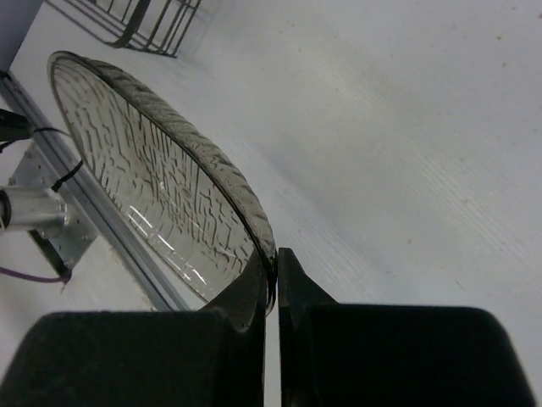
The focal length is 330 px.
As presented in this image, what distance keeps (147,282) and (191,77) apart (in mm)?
282

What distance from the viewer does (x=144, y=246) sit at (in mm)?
458

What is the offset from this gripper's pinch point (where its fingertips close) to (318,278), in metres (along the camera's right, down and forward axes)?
(0.050, 0.058, 0.223)

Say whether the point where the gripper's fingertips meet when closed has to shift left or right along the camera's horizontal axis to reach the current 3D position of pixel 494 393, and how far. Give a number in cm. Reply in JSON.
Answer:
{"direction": "right", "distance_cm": 2.1}

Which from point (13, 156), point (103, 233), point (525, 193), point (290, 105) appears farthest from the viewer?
point (13, 156)

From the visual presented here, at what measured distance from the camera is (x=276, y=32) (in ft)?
1.24

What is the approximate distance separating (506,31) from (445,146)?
111 millimetres

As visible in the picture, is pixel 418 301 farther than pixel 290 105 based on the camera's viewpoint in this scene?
No

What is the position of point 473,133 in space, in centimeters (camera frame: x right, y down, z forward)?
(18.7, -6.8, 31.0)

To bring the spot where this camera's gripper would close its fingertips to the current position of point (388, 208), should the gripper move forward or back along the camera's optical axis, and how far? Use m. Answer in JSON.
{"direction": "forward", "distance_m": 0.193}

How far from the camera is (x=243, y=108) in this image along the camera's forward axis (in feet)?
1.30

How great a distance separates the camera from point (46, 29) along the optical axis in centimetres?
51.7

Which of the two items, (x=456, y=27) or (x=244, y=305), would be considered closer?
(x=244, y=305)

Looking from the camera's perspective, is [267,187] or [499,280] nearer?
[499,280]

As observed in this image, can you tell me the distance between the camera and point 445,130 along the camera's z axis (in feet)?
1.05

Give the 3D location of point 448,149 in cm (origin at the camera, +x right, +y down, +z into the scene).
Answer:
(16.7, -5.4, 31.9)

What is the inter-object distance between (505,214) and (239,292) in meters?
0.31

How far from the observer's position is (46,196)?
48.5 centimetres

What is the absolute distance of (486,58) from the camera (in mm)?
304

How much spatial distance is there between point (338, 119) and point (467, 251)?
18.4cm

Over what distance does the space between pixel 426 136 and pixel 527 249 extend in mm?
136

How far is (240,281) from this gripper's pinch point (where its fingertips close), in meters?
0.05

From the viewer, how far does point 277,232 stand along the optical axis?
0.39 metres

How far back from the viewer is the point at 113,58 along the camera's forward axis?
47.0 centimetres

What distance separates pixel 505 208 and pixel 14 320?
29.09 inches

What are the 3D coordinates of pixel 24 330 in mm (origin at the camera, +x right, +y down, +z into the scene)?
(-426, 211, 559)

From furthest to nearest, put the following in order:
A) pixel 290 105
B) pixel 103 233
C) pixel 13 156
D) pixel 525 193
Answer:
pixel 13 156, pixel 103 233, pixel 290 105, pixel 525 193
